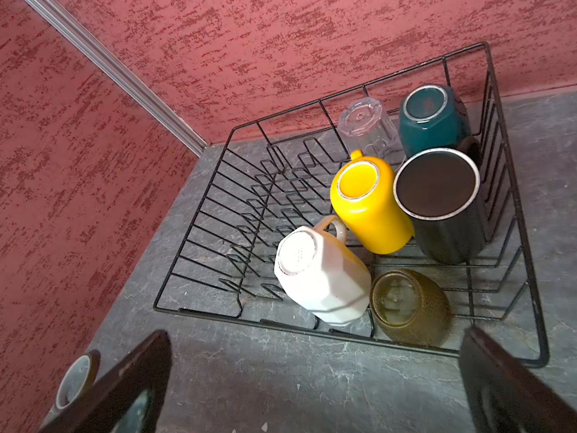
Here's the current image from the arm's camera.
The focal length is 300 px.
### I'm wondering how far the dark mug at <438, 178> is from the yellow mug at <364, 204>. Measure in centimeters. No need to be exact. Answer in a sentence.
The vector from the yellow mug at <364, 204> to the dark mug at <438, 178> has a length of 8 centimeters.

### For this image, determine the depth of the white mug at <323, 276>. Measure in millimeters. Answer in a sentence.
The white mug at <323, 276> appears at a camera distance of 290 millimeters.

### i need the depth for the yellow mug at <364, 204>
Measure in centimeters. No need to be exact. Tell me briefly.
The yellow mug at <364, 204> sits 32 centimeters from the camera.

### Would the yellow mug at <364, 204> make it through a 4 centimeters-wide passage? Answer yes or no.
no

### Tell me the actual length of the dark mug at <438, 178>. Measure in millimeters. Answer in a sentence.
The length of the dark mug at <438, 178> is about 119 millimeters.

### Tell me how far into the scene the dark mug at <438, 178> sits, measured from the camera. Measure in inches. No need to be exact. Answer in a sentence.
The dark mug at <438, 178> has a depth from the camera of 11 inches.

